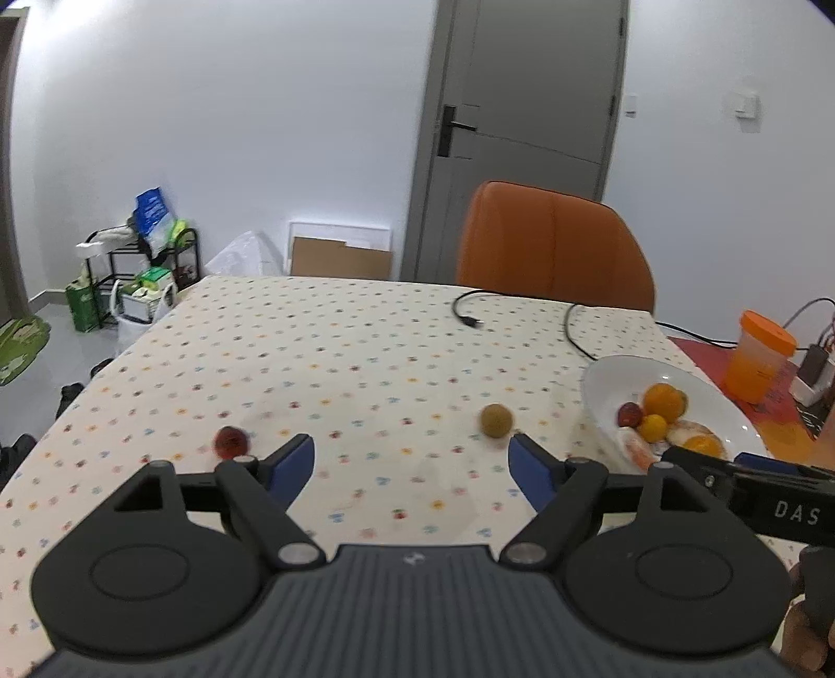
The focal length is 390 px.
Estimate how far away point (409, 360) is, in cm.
37.1
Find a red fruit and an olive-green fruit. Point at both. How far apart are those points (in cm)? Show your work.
Red fruit: pixel (230, 441), depth ~ 22.5 cm
Olive-green fruit: pixel (496, 421), depth ~ 28.5 cm
Gap across the image ~ 18.0 cm
Depth gap = 28.5 - 22.5 = 6.0 cm
Distance = sqrt(gap across the image**2 + depth gap**2) = sqrt(18.0**2 + 6.0**2) = 19.0 cm
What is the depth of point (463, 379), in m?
0.355
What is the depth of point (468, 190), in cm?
157.8
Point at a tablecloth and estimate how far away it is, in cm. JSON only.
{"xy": [324, 355], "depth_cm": 36.0}
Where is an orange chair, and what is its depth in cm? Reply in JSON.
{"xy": [552, 250], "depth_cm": 72.0}
